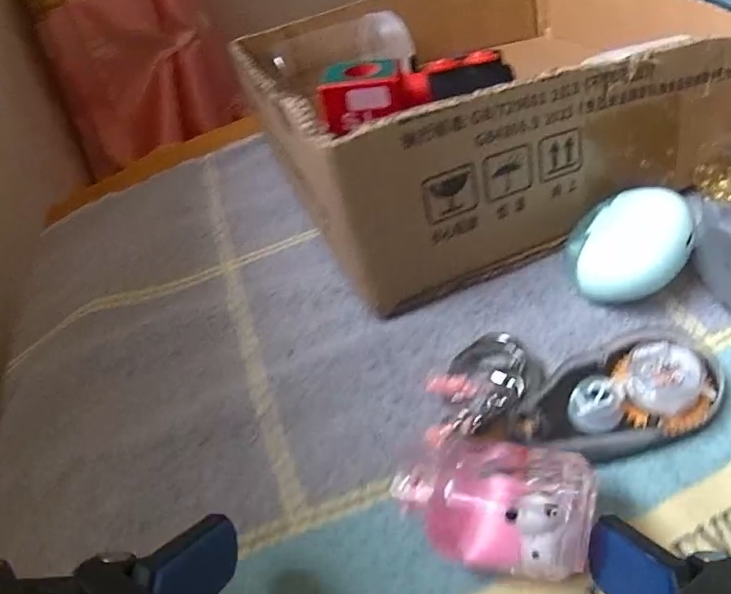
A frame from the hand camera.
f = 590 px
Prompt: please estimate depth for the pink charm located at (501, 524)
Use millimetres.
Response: 128 millimetres.

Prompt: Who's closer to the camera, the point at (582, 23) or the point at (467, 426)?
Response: The point at (467, 426).

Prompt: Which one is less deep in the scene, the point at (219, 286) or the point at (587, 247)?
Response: The point at (587, 247).

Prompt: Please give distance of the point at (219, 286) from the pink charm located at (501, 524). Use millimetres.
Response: 183 millimetres.

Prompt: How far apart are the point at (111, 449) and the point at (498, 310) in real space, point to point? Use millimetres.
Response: 156 millimetres.

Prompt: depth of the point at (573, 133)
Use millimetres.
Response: 209 millimetres.

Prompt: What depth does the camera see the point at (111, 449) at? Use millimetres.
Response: 204 millimetres.

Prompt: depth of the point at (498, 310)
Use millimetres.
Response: 219 millimetres.

